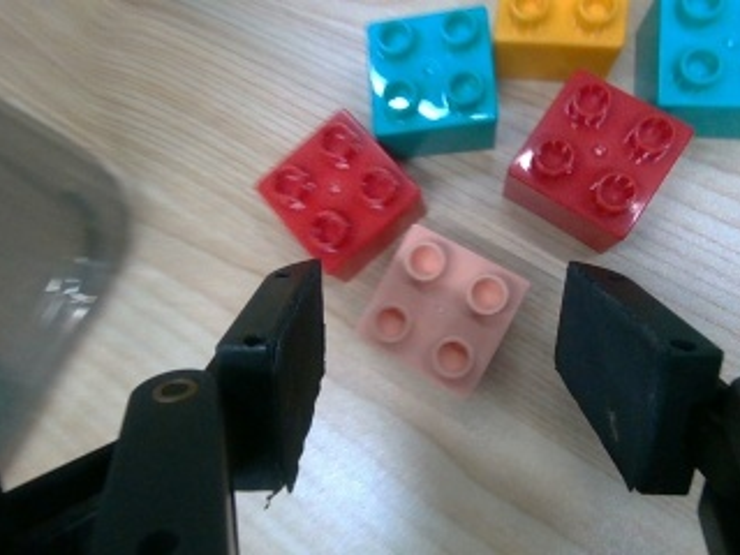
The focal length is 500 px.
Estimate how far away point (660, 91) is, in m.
0.118
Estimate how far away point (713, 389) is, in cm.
6.9
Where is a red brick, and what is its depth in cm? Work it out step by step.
Location: (338, 195)
Opposite edges: (297, 148), (387, 245)
Size in pixels = sqrt((387 - 297)^2 + (245 - 148)^2) = 132 px
True size: about 3.4 cm
Distance = focal length * true size / size in pixels = 500 * 3.4 / 132 = 12.9 cm
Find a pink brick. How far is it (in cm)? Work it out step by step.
Location: (442, 306)
Opposite edges: (382, 277), (500, 340)
Size in pixels = sqrt((500 - 382)^2 + (340 - 277)^2) = 134 px
True size: about 3.1 cm
Distance = focal length * true size / size in pixels = 500 * 3.1 / 134 = 11.6 cm
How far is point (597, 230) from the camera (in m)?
0.119
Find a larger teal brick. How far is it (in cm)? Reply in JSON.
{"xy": [727, 63], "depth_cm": 11.7}
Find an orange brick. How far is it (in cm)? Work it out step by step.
Location: (563, 28)
Opposite edges: (496, 40), (625, 40)
Size in pixels = 625 - 496 = 129 px
True size: about 3.1 cm
Distance = focal length * true size / size in pixels = 500 * 3.1 / 129 = 12.0 cm
